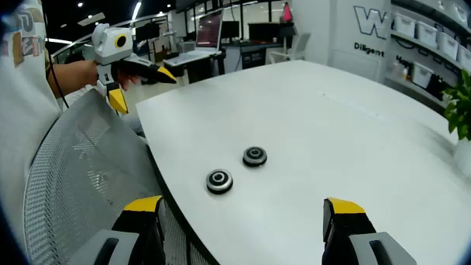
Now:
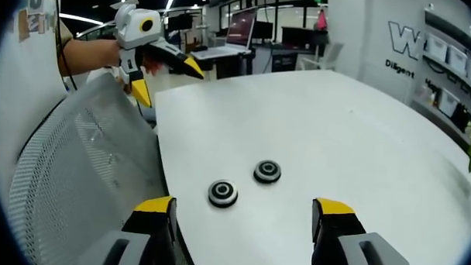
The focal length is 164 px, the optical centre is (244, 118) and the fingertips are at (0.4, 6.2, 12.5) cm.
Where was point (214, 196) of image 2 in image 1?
[212, 184]
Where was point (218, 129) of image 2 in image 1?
[202, 127]
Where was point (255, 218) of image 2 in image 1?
[251, 199]
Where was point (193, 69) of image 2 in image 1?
[167, 76]
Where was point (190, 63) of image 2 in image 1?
[164, 71]
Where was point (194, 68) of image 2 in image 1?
[168, 75]
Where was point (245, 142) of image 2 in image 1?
[230, 134]
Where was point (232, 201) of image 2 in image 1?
[228, 187]
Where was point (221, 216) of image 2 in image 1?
[221, 202]
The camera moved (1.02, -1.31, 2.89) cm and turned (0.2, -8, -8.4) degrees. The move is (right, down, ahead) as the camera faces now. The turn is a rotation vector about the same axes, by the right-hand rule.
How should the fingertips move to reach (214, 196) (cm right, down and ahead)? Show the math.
In image 1: (212, 184)
Lens distortion: too large to triangulate
Estimated depth ≈ 20.7 cm
Right of the camera ≈ -4.1 cm
Down from the camera ≈ 10.9 cm
Offset = (right, down, depth) - fingertips = (-4.1, 10.9, 20.7) - (0.4, 6.2, 12.5) = (-4.5, 4.7, 8.2) cm
Would the fingertips close on that exact spot? no
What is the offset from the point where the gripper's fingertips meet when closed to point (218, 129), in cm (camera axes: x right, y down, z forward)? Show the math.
In image 1: (202, 127)
Lens distortion: small
With the camera's turn undone = (202, 127) rotated by (-0.2, 8, 8.4) degrees = (225, 123)
Shift in x = 225 - 218 = 7 px, too small to triangulate
Estimated depth ≈ 37.9 cm
Right of the camera ≈ -6.2 cm
Down from the camera ≈ 2.7 cm
Offset = (right, down, depth) - fingertips = (-6.2, 2.7, 37.9) - (0.4, 6.2, 12.5) = (-6.6, -3.5, 25.4) cm
Would the fingertips close on that exact spot? no
